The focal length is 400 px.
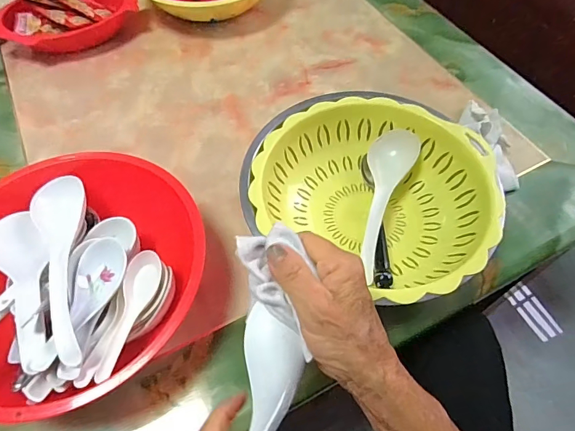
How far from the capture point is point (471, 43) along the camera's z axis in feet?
2.045

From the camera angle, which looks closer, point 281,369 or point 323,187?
point 281,369

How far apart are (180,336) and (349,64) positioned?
0.458 metres

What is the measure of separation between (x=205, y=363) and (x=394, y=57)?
0.504m

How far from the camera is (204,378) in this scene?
1.245 ft

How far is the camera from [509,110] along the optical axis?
568mm

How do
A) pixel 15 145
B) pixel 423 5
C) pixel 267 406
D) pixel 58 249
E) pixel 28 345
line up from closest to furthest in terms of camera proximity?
pixel 267 406
pixel 28 345
pixel 58 249
pixel 15 145
pixel 423 5

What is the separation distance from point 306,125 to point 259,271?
0.247 m

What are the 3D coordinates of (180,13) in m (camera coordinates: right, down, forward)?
(-0.170, -0.320, 0.638)

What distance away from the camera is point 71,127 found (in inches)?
21.91

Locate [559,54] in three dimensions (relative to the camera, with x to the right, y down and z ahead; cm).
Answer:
(65.0, -38.4, 95.9)

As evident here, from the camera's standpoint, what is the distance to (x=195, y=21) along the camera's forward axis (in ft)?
2.119

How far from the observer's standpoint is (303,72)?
610 millimetres

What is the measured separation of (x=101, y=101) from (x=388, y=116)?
410 mm

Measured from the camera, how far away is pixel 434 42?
0.645 m

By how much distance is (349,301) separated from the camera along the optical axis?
26.4 centimetres

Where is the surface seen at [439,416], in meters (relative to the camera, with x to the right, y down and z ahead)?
(0.100, 0.132, 0.265)

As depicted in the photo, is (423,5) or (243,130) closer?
(243,130)

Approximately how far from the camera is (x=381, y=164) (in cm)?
47.3

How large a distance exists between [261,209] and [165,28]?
44.9 centimetres

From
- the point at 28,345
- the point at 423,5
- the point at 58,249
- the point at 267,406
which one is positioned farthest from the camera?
the point at 423,5

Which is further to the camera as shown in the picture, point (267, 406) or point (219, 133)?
point (219, 133)

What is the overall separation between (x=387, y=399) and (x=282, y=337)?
77 mm
